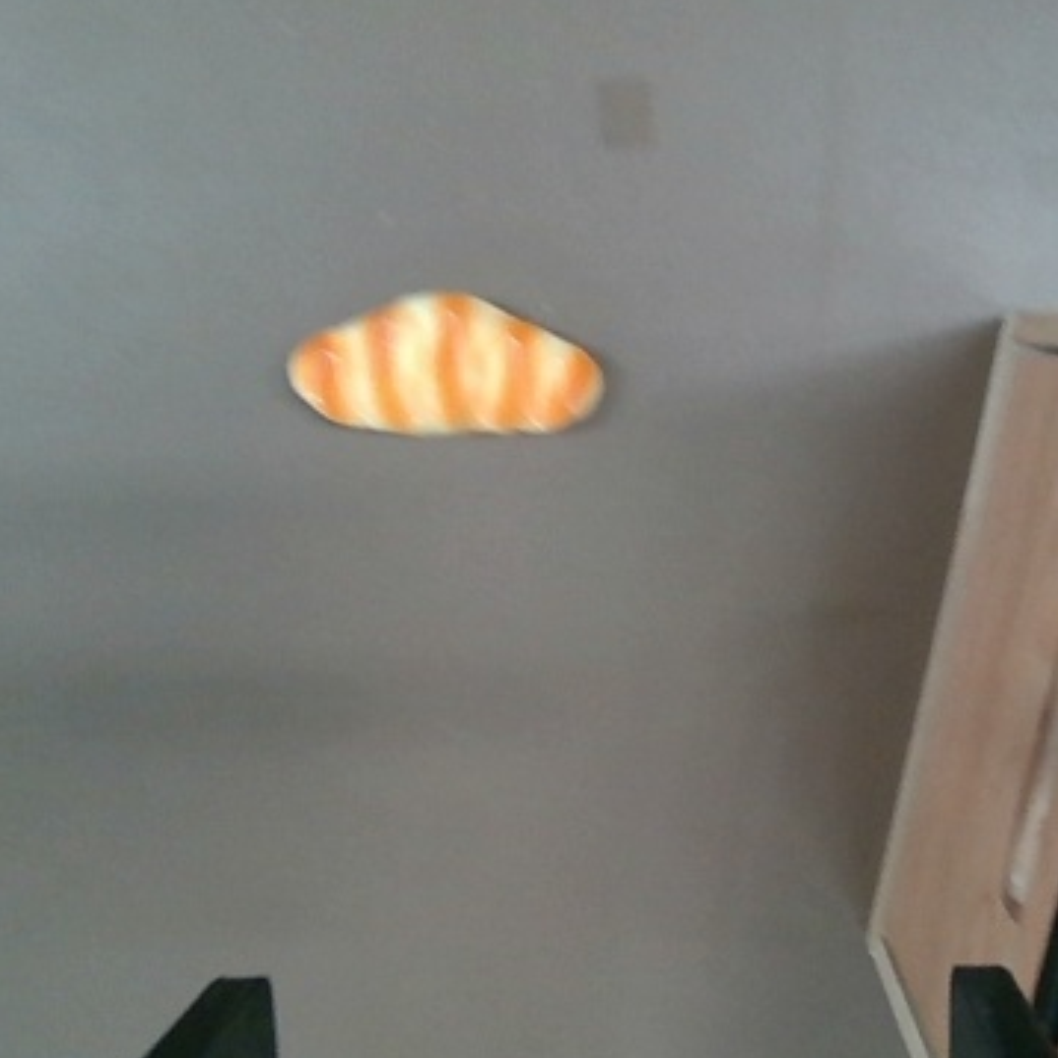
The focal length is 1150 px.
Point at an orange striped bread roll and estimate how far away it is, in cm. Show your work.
Position in the image: (435, 362)
Edges: (291, 363), (595, 363)
Apparent span = 595 - 291 = 304 px
Real span ≈ 13.5 cm
Depth = focal length × real span / apparent span = 1150 × 13.5 / 304 = 51.1 cm
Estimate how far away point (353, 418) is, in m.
0.52
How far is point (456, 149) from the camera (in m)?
0.52
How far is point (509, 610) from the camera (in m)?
0.57
